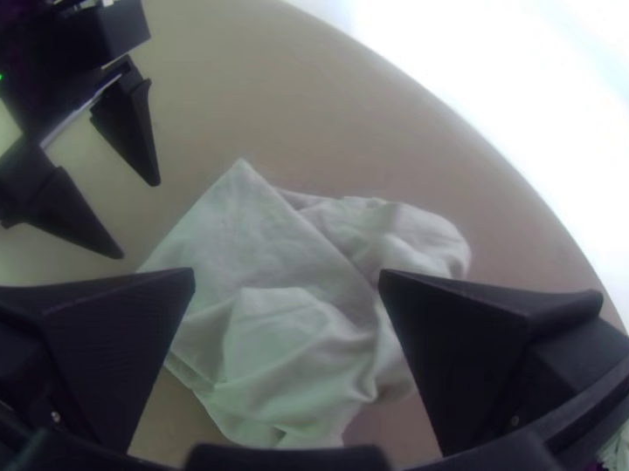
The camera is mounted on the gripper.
Input: From the camera, how far is pixel (463, 319)? Give it in cm. Roughly is fine.
Output: 6
Input: From the camera, how far is pixel (128, 335)? Give it in cm. Roughly is fine.
Output: 6
Input: From the camera, how far is pixel (243, 253)? Give it in cm. Roughly is fine.
Output: 22
Input: From the camera, how far is pixel (453, 161)? Give it in cm. Roughly is fine.
Output: 32
